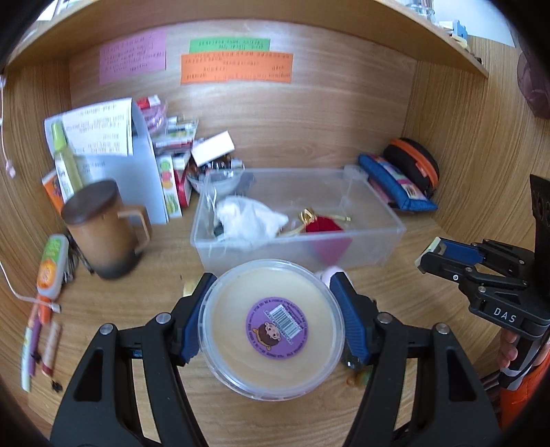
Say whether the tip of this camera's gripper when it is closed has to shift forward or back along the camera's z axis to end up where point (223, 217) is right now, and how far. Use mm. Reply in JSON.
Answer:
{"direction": "forward", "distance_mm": 139}

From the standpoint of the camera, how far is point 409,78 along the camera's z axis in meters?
0.348

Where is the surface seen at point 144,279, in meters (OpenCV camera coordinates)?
(-0.176, 0.076, 0.237)

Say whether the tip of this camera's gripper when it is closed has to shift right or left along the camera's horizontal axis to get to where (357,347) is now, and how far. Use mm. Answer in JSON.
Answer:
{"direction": "right", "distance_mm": 33}

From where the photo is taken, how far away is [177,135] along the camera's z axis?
279 mm

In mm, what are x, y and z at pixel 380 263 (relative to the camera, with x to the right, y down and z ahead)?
(157, 61, 281)

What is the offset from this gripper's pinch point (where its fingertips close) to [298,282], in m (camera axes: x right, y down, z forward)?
(0.011, -0.007, -0.035)

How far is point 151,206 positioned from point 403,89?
603mm

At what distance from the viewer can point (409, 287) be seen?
252 millimetres

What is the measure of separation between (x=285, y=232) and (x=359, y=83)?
360 millimetres

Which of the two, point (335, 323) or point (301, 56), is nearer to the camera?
point (335, 323)

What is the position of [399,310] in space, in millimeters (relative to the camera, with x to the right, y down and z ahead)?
(164, 115, 224)

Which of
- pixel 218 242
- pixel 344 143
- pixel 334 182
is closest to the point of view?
pixel 218 242

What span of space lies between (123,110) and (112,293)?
23.1 centimetres

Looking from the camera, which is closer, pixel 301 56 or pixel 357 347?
pixel 357 347

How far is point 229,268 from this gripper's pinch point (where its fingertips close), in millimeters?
118

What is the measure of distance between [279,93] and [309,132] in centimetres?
10.9

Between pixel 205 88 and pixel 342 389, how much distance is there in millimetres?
485

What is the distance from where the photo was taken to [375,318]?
0.235 feet

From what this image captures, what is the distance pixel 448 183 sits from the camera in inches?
13.19

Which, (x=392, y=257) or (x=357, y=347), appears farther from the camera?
(x=392, y=257)

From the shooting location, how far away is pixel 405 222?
37.3 centimetres

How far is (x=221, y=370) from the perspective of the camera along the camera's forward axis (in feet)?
0.210

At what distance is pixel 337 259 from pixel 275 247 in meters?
0.088

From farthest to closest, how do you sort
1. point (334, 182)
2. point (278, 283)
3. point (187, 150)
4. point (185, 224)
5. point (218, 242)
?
point (334, 182) > point (185, 224) > point (187, 150) > point (218, 242) > point (278, 283)

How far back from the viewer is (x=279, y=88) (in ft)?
1.144

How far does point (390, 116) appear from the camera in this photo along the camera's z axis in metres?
0.417
